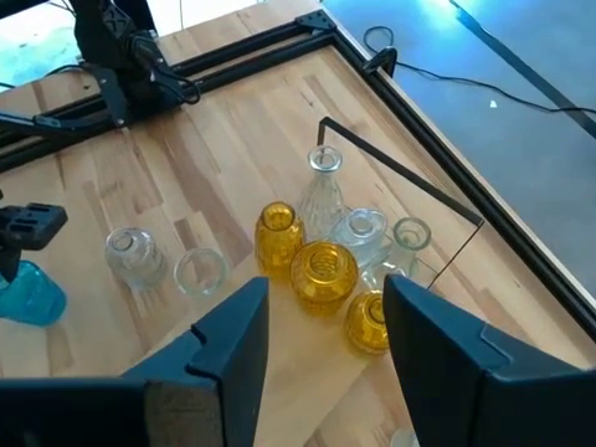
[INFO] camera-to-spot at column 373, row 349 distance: 40.5 cm.
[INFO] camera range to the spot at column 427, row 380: 7.9 cm.
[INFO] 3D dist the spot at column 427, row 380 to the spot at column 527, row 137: 199.3 cm.
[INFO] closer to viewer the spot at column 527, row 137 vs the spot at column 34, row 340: The spot at column 34, row 340.
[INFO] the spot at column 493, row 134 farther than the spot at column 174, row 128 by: 109.9 cm.
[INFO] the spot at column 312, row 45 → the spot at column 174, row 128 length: 30.6 cm.
